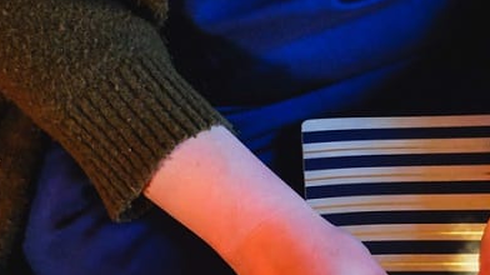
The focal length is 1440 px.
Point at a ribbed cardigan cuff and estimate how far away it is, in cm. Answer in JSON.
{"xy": [133, 128], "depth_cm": 71.9}
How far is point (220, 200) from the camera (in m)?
0.711
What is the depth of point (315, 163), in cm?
78.0
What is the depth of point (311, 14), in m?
0.760
